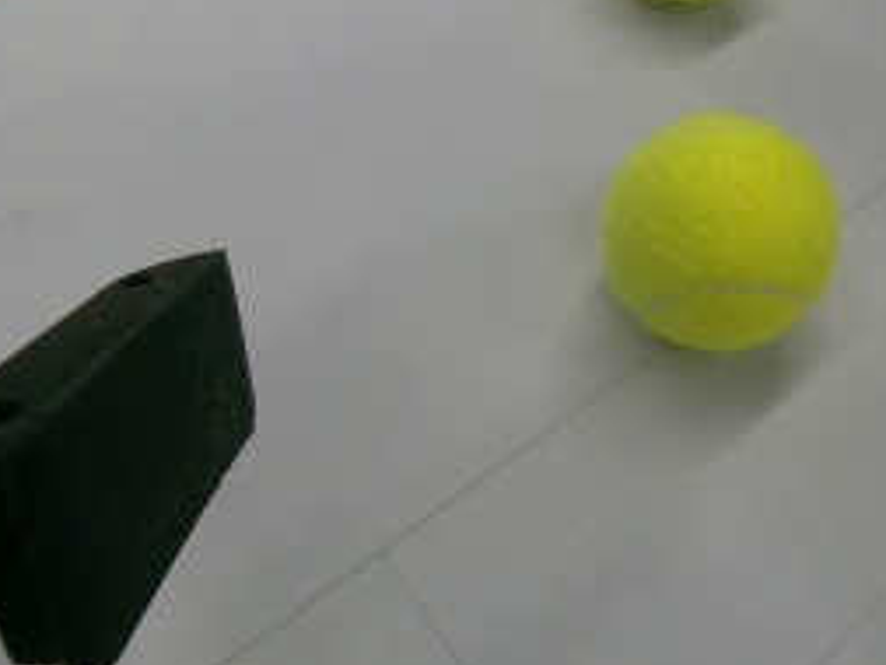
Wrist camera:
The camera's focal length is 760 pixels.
The real-world width of the tennis ball at column 719, row 201 is close to 61 millimeters.
The tennis ball at column 719, row 201 appears at a camera distance of 187 millimeters.
